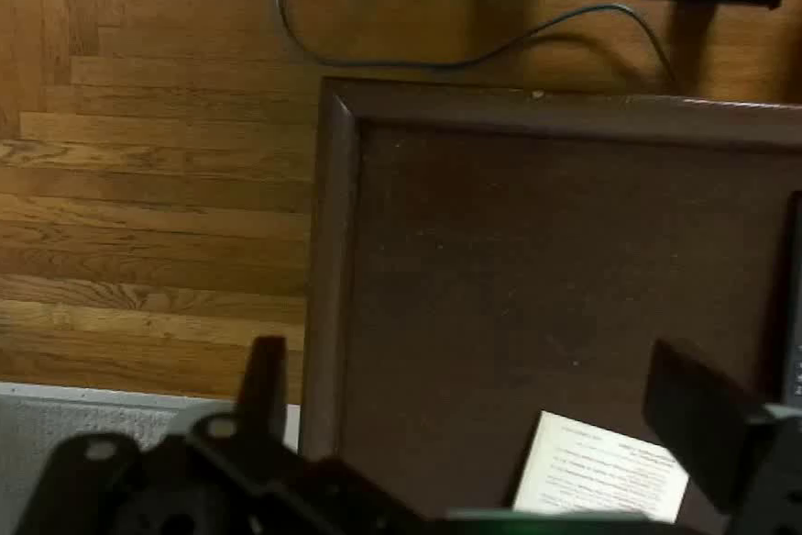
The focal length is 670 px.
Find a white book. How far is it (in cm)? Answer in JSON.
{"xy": [595, 470], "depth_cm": 54.9}
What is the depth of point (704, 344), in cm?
53.2
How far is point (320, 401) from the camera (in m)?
0.561
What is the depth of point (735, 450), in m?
0.125
